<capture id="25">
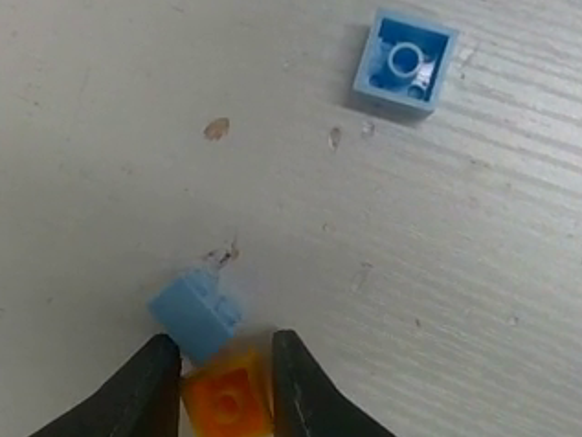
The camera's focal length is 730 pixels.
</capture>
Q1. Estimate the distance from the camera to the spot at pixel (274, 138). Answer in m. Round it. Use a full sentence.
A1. The distance between the camera and the spot at pixel (274, 138) comes out to 0.15 metres.

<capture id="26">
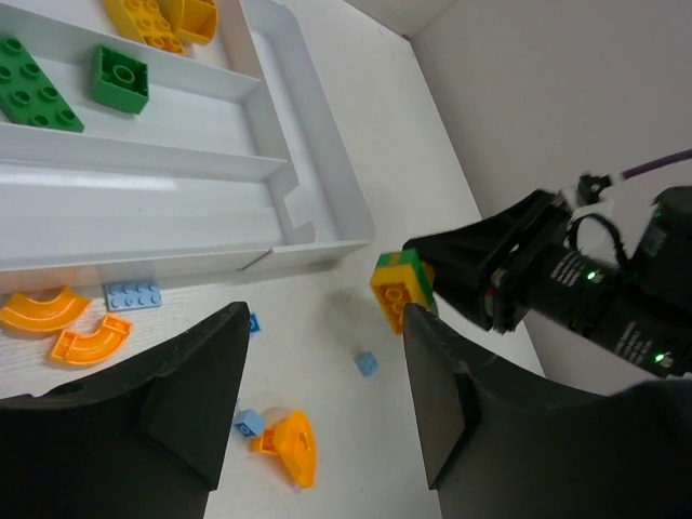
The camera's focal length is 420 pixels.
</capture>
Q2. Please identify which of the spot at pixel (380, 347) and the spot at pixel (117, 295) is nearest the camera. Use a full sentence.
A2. In this photo, of the spot at pixel (380, 347) and the spot at pixel (117, 295), the one closer to the camera is the spot at pixel (117, 295).

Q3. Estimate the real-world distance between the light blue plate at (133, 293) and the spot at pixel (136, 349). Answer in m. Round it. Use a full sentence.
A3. The segment joining the light blue plate at (133, 293) and the spot at pixel (136, 349) has a length of 0.03 metres.

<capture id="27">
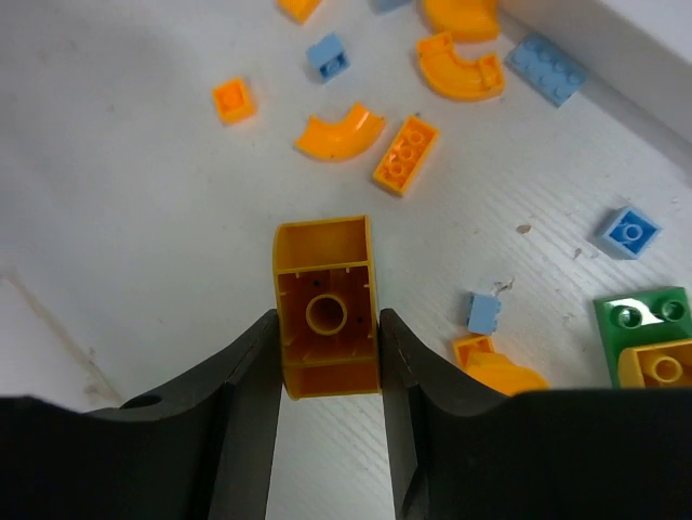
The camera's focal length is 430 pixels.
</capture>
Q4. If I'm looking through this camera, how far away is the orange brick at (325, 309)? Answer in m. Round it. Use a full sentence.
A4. From where the picture was taken, the orange brick at (325, 309) is about 0.14 metres away.

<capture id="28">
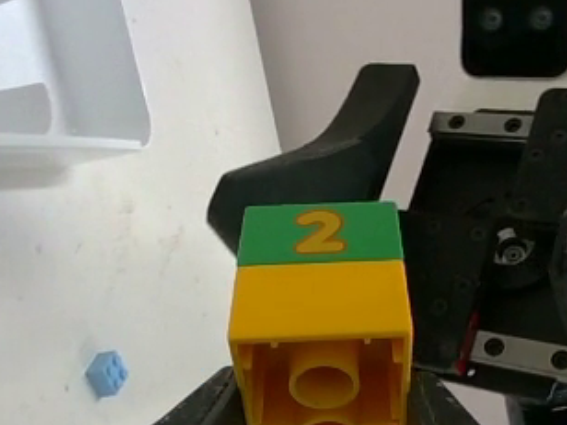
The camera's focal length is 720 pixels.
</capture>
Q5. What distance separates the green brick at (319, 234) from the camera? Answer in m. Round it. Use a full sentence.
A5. The camera is separated from the green brick at (319, 234) by 0.14 metres.

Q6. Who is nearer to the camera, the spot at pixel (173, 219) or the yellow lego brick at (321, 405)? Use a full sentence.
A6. From the camera's viewpoint, the closer of the spot at pixel (173, 219) and the yellow lego brick at (321, 405) is the yellow lego brick at (321, 405).

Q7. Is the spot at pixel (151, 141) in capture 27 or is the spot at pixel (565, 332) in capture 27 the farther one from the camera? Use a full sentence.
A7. Of the spot at pixel (151, 141) in capture 27 and the spot at pixel (565, 332) in capture 27, the more distant from the viewpoint is the spot at pixel (151, 141) in capture 27.

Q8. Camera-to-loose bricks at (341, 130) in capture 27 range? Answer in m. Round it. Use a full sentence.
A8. The loose bricks at (341, 130) in capture 27 lies at roughly 0.20 metres from the camera.

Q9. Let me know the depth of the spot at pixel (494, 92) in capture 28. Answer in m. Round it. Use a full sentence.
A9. Along the camera's viewing axis, the spot at pixel (494, 92) in capture 28 is 0.27 metres out.

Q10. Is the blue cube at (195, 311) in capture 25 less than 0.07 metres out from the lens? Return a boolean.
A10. false

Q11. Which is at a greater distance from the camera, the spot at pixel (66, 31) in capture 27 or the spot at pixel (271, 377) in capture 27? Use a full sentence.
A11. When the spot at pixel (66, 31) in capture 27 and the spot at pixel (271, 377) in capture 27 are compared by camera distance, the farther is the spot at pixel (66, 31) in capture 27.

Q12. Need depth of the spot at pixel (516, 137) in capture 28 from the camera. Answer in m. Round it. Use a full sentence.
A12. As far as I can tell, the spot at pixel (516, 137) in capture 28 is 0.24 metres from the camera.

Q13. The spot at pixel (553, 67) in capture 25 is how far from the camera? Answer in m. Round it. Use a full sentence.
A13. Relative to the camera, the spot at pixel (553, 67) in capture 25 sits at a depth of 0.15 metres.

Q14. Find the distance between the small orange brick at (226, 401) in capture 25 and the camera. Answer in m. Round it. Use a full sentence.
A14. Along the camera's viewing axis, the small orange brick at (226, 401) in capture 25 is 0.14 metres out.

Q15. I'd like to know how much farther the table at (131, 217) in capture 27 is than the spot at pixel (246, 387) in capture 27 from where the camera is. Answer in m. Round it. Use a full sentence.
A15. How much farther the table at (131, 217) in capture 27 is than the spot at pixel (246, 387) in capture 27 from the camera: 0.14 metres.

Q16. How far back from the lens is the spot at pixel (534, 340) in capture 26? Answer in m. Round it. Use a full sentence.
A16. The camera sees the spot at pixel (534, 340) in capture 26 at a depth of 0.73 metres.

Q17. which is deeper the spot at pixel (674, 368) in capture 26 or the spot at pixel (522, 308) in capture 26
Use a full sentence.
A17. In terms of distance to the camera, between the spot at pixel (674, 368) in capture 26 and the spot at pixel (522, 308) in capture 26 the larger belongs to the spot at pixel (522, 308) in capture 26.

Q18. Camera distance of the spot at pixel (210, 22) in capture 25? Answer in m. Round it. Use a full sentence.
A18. The camera is separated from the spot at pixel (210, 22) in capture 25 by 0.15 metres.

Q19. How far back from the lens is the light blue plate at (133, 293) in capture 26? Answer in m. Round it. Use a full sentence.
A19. The distance between the lens and the light blue plate at (133, 293) in capture 26 is 0.26 metres.

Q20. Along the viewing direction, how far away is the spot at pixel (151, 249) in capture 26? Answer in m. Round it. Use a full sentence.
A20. In camera coordinates, the spot at pixel (151, 249) in capture 26 has a depth of 0.28 metres.

